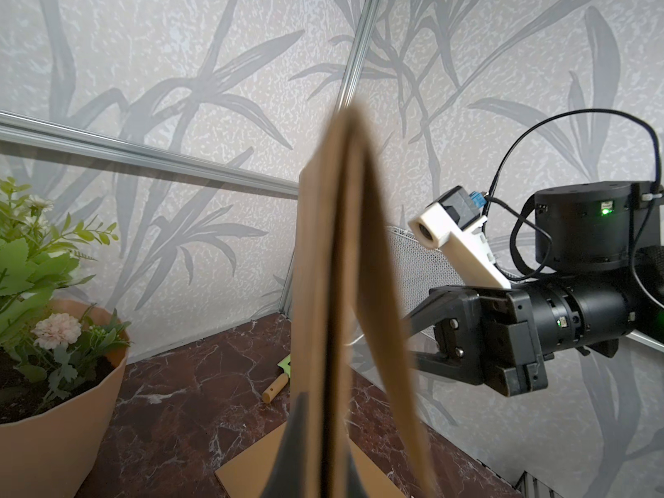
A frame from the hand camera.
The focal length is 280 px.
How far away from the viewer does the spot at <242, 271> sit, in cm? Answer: Approx. 76.3 cm
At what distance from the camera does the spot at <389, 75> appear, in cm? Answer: Approx. 77.3 cm
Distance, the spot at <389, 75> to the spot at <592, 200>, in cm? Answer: Approx. 69.3 cm
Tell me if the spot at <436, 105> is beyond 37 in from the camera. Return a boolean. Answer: False
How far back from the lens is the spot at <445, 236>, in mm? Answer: Approx. 241 mm
